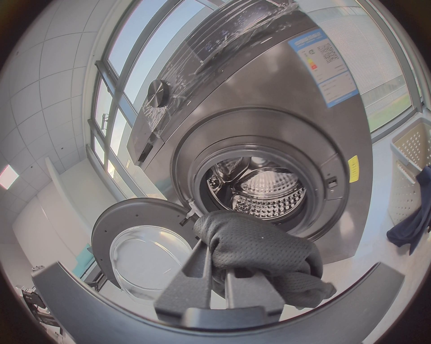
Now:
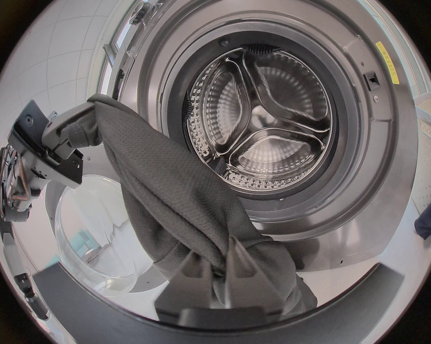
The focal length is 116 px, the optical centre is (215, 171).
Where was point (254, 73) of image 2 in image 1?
hidden
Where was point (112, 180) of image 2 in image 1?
[159, 227]
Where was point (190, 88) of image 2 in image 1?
[211, 164]
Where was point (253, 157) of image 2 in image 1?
[252, 185]
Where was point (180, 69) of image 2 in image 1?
[210, 167]
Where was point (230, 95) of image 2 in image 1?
hidden
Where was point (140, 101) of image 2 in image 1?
[172, 171]
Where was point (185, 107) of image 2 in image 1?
[207, 174]
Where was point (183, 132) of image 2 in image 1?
[205, 187]
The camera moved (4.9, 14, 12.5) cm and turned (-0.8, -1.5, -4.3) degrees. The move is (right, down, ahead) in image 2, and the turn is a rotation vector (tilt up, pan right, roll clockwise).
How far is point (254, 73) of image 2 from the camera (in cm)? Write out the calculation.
Same point in image 1: hidden, so can't triangulate
Depth by eye ≈ 31.2 cm
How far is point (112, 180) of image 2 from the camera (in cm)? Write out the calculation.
Same point in image 1: (159, 227)
Lens distortion: too large to triangulate
Depth by eye ≈ 20.6 cm
